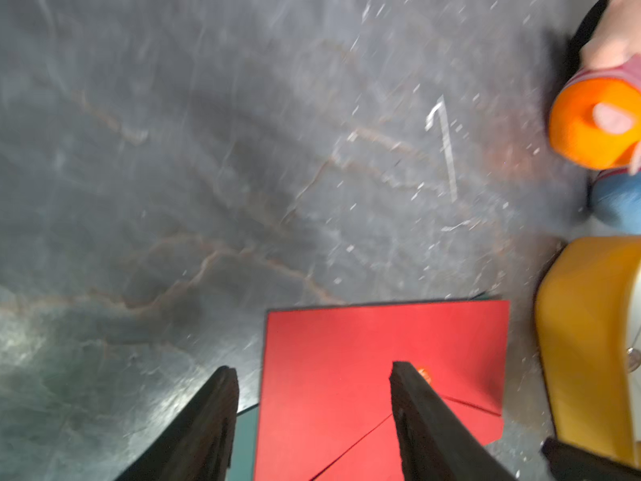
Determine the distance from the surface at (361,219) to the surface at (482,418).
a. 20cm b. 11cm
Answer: a
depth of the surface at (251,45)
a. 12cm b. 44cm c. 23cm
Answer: a
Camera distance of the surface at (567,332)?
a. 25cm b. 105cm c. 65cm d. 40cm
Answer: a
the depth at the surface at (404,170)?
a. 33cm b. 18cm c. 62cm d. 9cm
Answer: b
